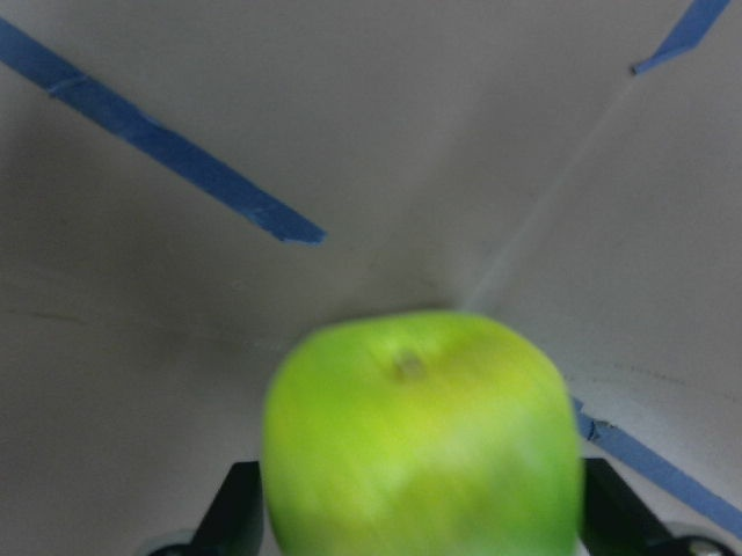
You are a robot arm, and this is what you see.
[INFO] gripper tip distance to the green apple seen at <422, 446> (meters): 0.022
